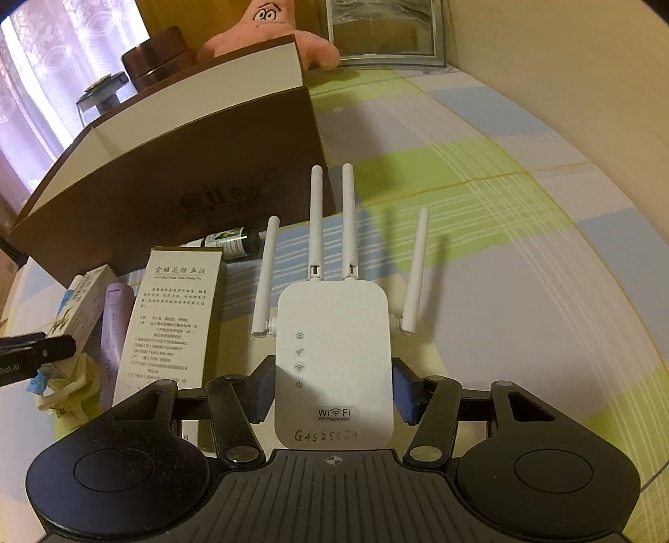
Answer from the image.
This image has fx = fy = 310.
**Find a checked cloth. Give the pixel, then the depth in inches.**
x=502, y=292, 7.8 inches

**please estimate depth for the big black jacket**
I don't see a big black jacket.

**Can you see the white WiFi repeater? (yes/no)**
Yes

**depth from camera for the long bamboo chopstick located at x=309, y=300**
I don't see the long bamboo chopstick anywhere in the frame.

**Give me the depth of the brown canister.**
12.6 inches or so.

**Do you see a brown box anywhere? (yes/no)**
Yes

